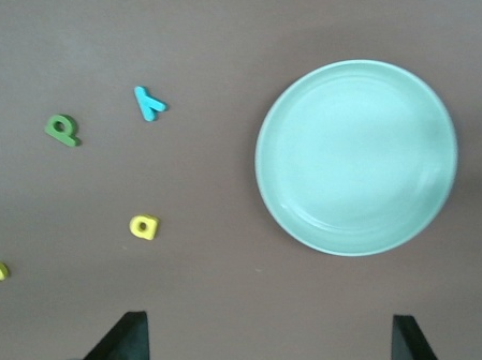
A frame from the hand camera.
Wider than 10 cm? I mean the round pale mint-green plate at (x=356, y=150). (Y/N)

Y

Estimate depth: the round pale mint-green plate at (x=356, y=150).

43.1 cm

